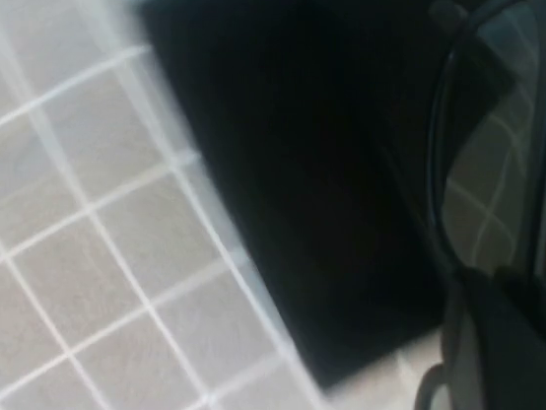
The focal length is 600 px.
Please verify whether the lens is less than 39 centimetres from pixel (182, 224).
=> yes
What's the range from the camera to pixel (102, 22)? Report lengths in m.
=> approx. 0.250 metres
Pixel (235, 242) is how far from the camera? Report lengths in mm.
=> approx. 254 millimetres
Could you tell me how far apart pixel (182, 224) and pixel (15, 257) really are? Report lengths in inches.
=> approx. 2.7 inches
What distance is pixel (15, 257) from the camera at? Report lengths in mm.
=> approx. 248 millimetres
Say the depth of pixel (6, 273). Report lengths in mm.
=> approx. 248 millimetres
